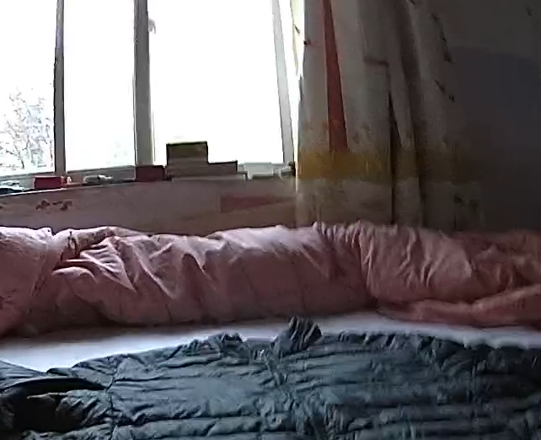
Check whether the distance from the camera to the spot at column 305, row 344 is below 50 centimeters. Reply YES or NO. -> NO
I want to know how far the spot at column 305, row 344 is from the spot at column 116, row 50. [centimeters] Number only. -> 129.3
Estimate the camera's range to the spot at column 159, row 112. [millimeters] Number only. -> 1620
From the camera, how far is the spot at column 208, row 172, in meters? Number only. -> 1.473
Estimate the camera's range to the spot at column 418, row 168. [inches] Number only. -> 55.4
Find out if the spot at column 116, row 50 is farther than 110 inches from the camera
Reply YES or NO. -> NO
